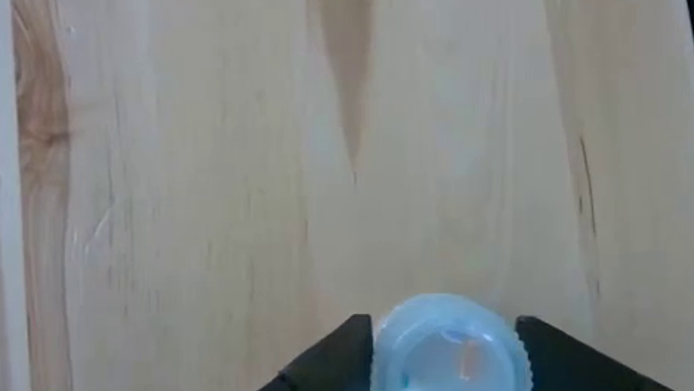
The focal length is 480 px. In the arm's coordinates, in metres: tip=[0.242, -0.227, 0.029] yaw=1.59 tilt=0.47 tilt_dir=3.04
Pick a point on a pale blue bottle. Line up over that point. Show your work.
Pale blue bottle: pixel (452, 376)
Where the gripper would land: (452, 339)
Gap right in the picture ≈ -0.003 m
Gap up in the picture ≈ -0.006 m
Picture right, in the arm's axes = (cos(yaw), sin(yaw)) = (cos(1.59), sin(1.59)) = (-0.019, 1.000)
Picture up, in the arm's axes = (-sin(yaw), cos(yaw)) = (-1.000, -0.019)
Move = gap right × picture right + gap up × picture up = -0.003 × (-0.019, 1.000) + (-0.006) × (-1.000, -0.019) = (0.006, -0.003) m
Target = tip + move = (0.242, -0.227) + (0.006, -0.003) = (0.248, -0.230) m
Distance to move = √(0.006² + (-0.003)²) = 0.007 m
Lined up to begin with (within 0.02 m)? 0.007 < 0.02, so yes
